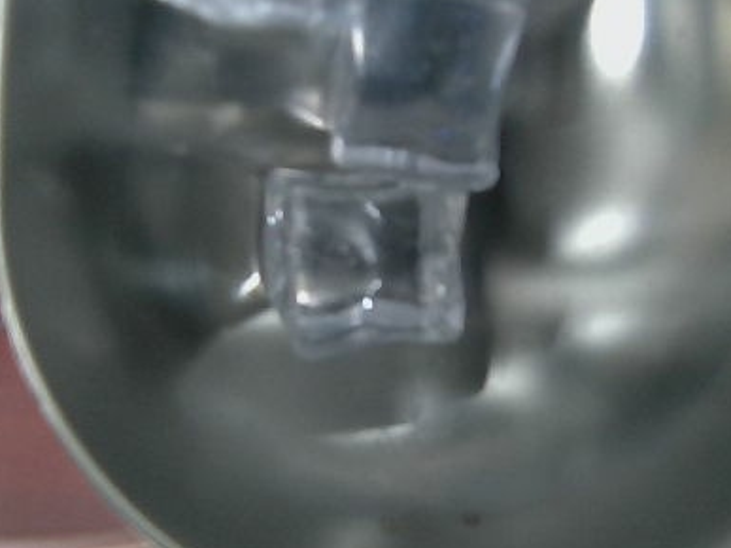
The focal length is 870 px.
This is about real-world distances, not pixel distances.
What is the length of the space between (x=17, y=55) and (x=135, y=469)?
0.044 metres

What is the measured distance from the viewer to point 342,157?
0.334ft

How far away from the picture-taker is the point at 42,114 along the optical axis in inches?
3.60

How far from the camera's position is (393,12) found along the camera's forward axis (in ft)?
0.340

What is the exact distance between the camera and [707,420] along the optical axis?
9.3cm

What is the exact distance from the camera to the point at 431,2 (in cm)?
10.4

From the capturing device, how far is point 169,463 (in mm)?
91

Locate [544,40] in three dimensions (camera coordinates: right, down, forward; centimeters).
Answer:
(2.2, -2.8, 10.7)

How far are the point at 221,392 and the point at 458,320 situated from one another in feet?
0.093

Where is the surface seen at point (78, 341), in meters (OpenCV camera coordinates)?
(-0.030, 0.007, 0.091)

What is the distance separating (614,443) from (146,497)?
5.0 centimetres

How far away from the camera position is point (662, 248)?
100 millimetres

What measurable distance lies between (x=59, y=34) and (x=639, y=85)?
66mm

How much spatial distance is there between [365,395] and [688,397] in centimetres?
3.5

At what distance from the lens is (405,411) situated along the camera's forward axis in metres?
0.099

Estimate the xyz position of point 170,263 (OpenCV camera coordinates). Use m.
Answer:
(-0.022, -0.001, 0.098)

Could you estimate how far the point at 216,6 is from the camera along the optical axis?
0.329 ft

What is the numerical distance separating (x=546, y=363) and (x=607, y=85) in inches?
1.34
